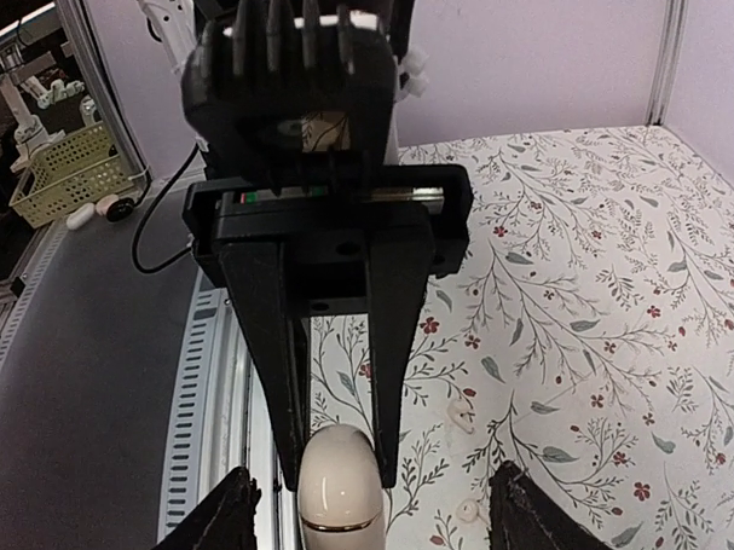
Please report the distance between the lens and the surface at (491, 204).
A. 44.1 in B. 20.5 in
B
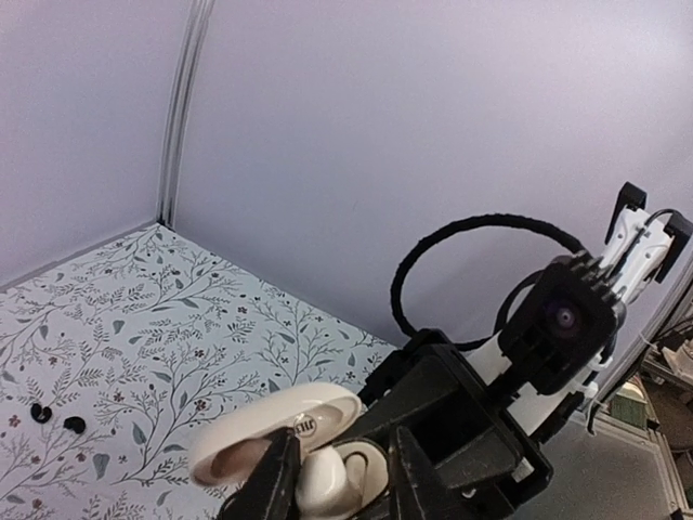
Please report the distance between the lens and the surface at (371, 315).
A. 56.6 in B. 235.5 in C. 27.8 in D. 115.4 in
C
